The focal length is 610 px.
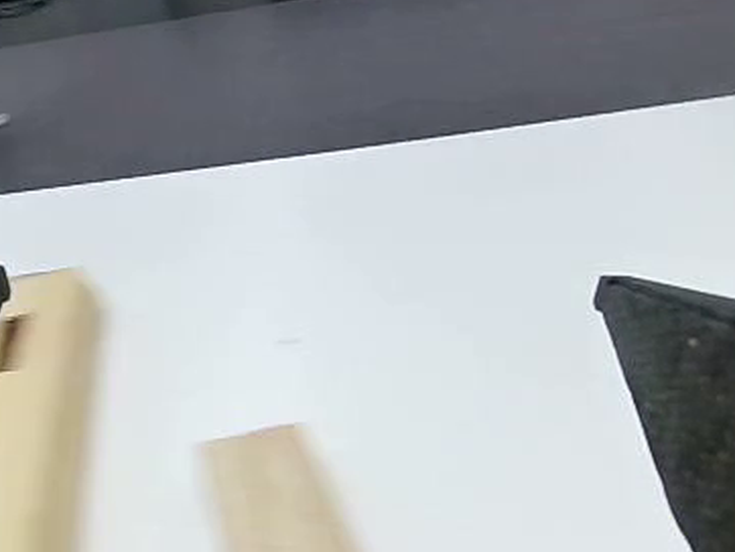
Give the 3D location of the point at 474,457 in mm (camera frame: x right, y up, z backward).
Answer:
(34, -59, -208)

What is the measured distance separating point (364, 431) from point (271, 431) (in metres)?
0.038

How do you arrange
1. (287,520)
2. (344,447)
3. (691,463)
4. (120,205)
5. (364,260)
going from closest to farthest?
(691,463), (287,520), (344,447), (364,260), (120,205)

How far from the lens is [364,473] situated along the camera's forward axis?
0.206m

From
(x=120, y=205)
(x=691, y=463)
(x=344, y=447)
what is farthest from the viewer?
(x=120, y=205)

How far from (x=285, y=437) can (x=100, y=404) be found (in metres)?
0.093

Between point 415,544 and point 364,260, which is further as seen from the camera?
point 364,260

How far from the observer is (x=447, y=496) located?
7.79 inches

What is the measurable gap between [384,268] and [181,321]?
0.323ft

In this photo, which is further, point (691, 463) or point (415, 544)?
point (415, 544)

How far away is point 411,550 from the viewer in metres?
0.185

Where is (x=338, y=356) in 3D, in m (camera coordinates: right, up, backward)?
(-0.012, -0.032, -0.251)

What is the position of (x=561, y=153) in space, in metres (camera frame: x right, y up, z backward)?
(0.111, 0.071, -0.366)

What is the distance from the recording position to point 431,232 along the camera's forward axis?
0.316 metres

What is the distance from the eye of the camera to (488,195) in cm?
33.7

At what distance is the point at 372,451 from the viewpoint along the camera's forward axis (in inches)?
8.38

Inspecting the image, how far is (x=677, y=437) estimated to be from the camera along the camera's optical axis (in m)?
0.083

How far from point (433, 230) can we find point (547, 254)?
5.6 cm

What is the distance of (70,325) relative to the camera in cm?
27.3

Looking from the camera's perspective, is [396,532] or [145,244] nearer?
[396,532]

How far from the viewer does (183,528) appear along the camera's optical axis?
0.195 metres

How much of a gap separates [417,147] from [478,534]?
0.843 feet
